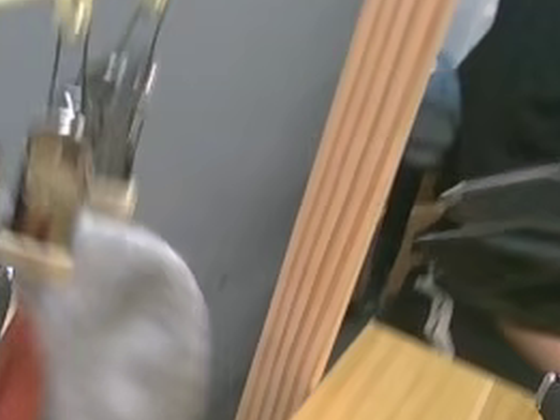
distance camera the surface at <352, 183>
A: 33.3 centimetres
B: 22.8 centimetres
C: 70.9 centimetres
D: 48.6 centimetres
D
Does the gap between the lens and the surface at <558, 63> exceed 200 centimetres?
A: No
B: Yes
A
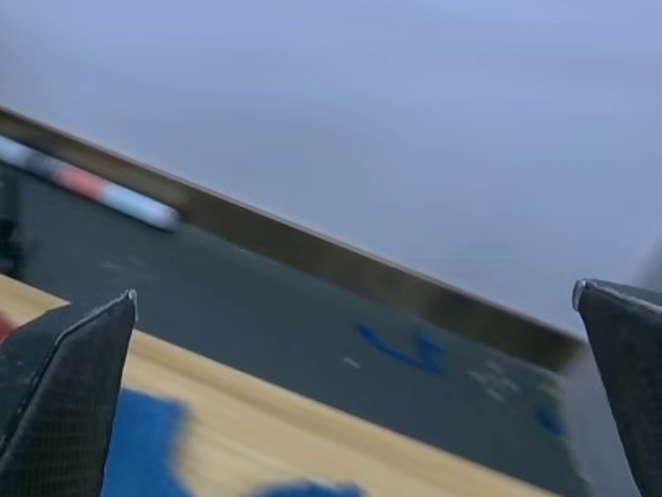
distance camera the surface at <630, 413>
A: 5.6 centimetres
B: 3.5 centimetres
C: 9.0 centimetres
C
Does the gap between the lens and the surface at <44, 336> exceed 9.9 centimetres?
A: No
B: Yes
A
